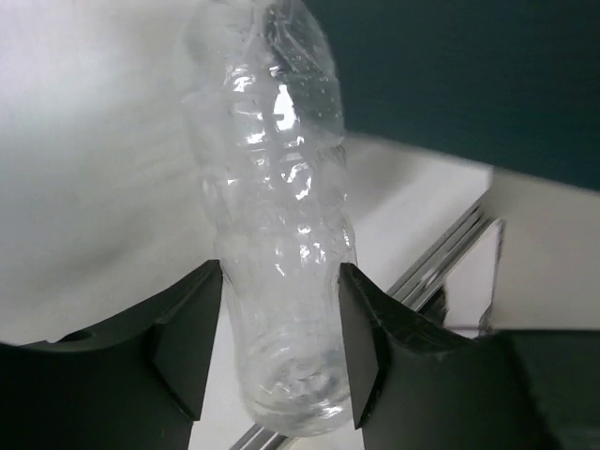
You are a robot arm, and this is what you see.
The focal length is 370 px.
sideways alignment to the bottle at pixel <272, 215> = Left 0.6 centimeters.
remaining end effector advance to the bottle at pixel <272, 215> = 5.1 centimeters.
